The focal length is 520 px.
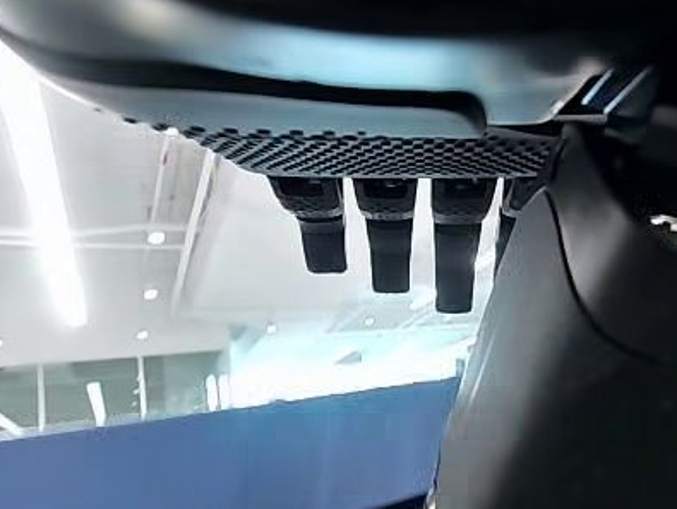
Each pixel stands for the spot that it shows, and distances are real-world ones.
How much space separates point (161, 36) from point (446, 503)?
0.072m

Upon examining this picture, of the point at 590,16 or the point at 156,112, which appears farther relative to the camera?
the point at 156,112

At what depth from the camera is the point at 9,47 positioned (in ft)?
0.215

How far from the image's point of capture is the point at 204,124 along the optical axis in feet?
0.241

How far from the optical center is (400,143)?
0.266ft

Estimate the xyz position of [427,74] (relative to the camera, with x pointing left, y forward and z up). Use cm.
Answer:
(-1.0, 5.6, 2.0)

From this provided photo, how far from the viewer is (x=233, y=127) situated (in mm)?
76

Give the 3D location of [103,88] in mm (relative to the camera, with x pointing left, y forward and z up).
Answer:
(25, 65, 18)

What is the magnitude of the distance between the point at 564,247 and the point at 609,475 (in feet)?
0.098

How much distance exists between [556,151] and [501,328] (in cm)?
2.5

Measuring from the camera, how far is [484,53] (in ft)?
0.170

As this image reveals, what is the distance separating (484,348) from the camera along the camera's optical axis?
7.3cm

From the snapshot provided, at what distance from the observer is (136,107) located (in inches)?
2.67

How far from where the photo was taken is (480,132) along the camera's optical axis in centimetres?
6.6

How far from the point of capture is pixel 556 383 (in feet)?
0.197

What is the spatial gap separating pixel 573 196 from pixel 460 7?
2.5cm

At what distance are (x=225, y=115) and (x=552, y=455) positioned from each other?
0.060 metres

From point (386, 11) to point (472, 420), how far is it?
5.5 cm

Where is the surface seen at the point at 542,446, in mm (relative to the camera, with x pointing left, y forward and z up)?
(-26, 63, -25)
